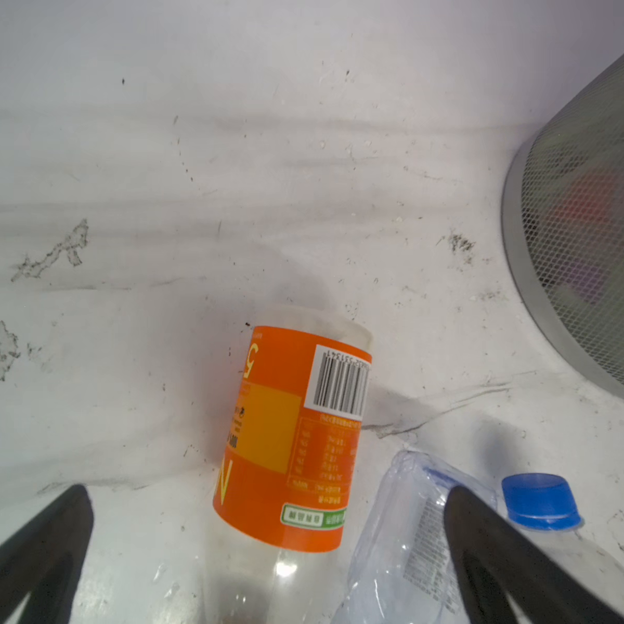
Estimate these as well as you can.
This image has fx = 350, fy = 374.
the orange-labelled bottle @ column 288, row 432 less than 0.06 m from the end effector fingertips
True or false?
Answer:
True.
